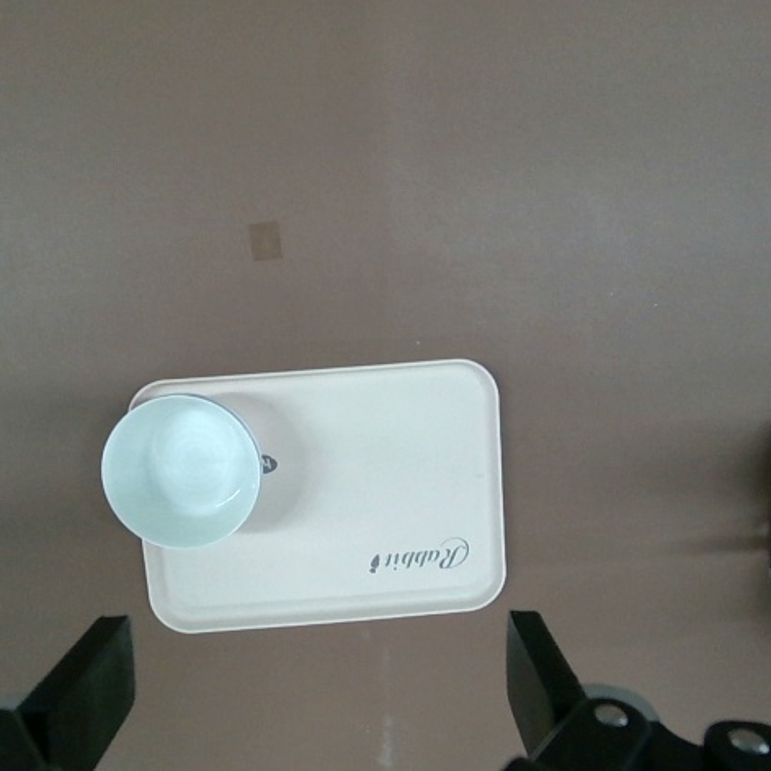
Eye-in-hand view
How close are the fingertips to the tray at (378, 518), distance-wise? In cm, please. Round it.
39

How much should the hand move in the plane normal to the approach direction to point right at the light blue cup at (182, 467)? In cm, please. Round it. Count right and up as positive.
(-14, -4)

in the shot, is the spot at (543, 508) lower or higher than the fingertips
higher

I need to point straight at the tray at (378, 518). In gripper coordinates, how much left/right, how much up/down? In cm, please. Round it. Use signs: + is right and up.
(2, -9)

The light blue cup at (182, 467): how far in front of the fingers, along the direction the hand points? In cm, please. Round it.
35

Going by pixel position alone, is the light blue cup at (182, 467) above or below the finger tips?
above

